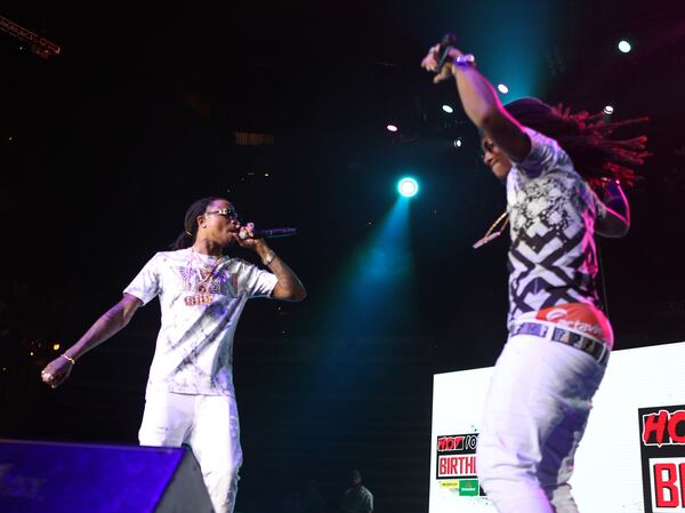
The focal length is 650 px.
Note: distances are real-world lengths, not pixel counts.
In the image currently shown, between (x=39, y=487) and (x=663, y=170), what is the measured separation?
719cm

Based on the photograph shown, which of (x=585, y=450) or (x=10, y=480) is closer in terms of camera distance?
(x=10, y=480)

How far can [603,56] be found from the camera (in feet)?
23.1

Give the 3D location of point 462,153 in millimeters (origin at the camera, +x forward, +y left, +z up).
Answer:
(8586, -1590, 1357)

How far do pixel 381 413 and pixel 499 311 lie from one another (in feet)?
13.5

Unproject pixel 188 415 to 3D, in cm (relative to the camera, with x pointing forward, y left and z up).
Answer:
(297, 70, -73)

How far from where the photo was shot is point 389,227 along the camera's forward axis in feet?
36.0

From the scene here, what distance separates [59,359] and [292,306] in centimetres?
1057

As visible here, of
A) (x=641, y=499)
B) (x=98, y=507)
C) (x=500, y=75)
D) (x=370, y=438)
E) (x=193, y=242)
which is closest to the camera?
(x=98, y=507)

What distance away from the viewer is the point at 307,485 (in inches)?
458

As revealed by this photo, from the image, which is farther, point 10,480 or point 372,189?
point 372,189

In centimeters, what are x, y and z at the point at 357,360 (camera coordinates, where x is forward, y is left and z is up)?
(1327, -31, -212)

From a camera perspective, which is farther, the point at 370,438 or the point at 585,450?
the point at 370,438

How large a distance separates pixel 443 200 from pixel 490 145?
751 cm

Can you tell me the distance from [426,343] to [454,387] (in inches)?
267

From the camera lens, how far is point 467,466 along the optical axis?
5668 millimetres

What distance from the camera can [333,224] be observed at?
12.0m

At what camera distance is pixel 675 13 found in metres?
6.44

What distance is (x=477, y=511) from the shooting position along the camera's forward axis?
5430 mm

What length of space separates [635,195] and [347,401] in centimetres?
737

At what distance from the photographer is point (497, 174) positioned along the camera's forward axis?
6.74 feet

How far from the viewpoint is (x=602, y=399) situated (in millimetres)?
4723

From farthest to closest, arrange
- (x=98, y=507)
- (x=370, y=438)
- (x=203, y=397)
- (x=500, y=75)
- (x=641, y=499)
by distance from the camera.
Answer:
(x=370, y=438) → (x=500, y=75) → (x=641, y=499) → (x=203, y=397) → (x=98, y=507)
